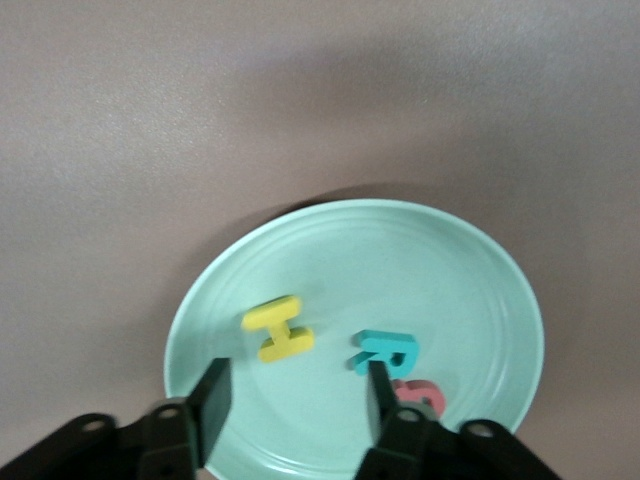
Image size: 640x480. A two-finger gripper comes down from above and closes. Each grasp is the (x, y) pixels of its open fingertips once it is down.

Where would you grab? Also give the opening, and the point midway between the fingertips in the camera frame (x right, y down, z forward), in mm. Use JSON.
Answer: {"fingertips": [[251, 280], [301, 370]], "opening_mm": 63, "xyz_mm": [-25, 46, 214]}

